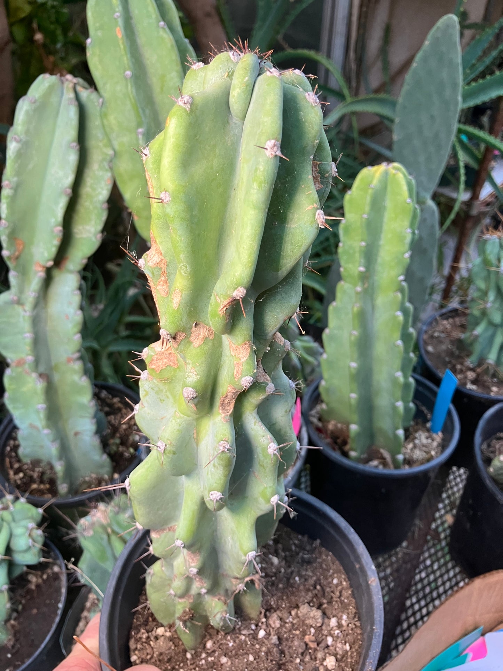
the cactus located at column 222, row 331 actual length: 280 mm
